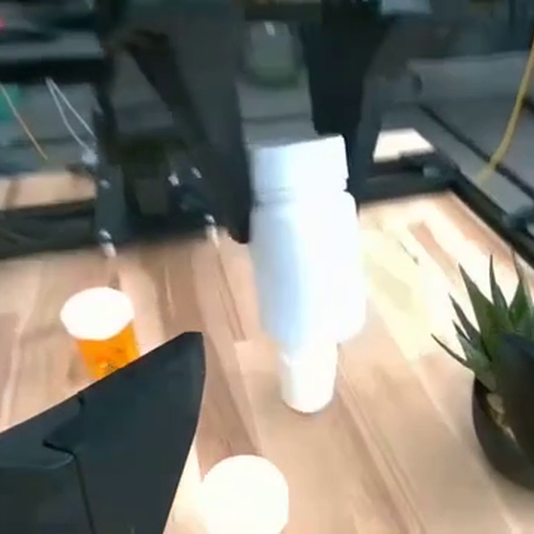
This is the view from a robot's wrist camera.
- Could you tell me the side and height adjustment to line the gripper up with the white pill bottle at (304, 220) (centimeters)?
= left by 1.3, then up by 1.5
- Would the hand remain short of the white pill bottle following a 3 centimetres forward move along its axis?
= Yes.
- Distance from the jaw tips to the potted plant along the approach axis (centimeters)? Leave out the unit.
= 17.0
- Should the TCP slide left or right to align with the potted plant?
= right
